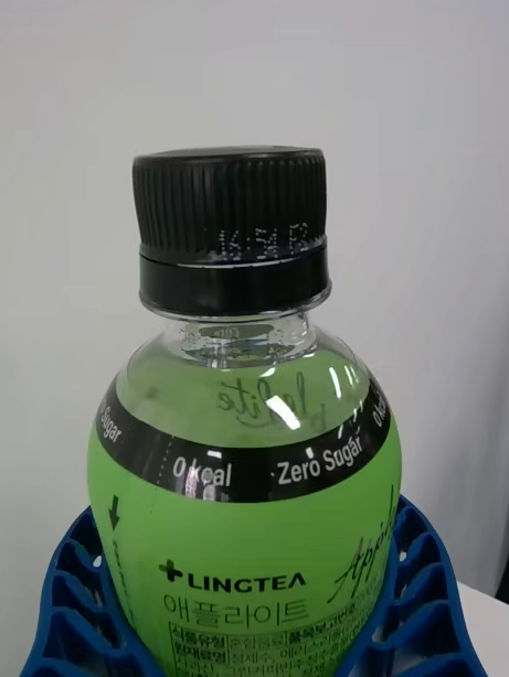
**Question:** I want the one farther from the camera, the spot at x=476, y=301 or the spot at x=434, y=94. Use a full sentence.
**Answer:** Of the spot at x=476, y=301 and the spot at x=434, y=94, the one with the larger depth is the spot at x=476, y=301.

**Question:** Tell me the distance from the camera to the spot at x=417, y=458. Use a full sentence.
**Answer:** In this image, the depth of the spot at x=417, y=458 is roughly 599 millimetres.

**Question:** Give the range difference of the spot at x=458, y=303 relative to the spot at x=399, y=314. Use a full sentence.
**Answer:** The depth of the spot at x=458, y=303 exceeds that of the spot at x=399, y=314 by 105 millimetres.

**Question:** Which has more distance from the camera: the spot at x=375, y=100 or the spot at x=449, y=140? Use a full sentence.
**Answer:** From the camera's viewpoint, the farther of the spot at x=449, y=140 and the spot at x=375, y=100 is the spot at x=449, y=140.

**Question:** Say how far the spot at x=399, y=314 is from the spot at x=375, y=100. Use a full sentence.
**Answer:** The spot at x=399, y=314 and the spot at x=375, y=100 are 223 millimetres apart.

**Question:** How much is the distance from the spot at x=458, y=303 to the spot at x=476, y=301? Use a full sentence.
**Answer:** The distance separating the spot at x=458, y=303 and the spot at x=476, y=301 is roughly 61 millimetres.

